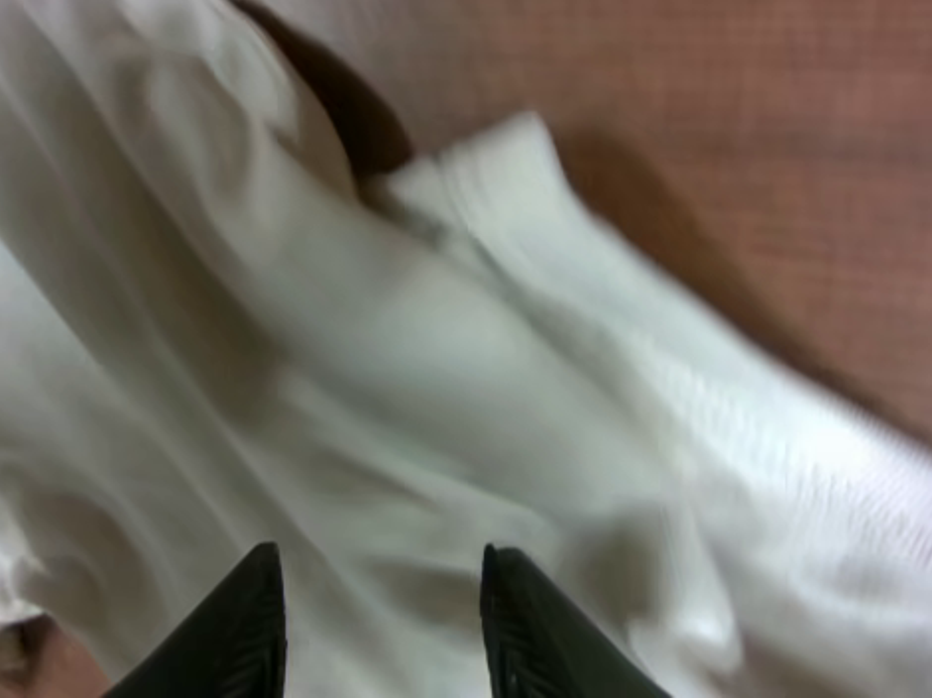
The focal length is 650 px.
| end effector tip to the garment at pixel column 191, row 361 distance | 0.070 meters |
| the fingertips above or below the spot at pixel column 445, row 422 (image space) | below |
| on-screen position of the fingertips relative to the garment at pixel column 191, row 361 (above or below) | below |
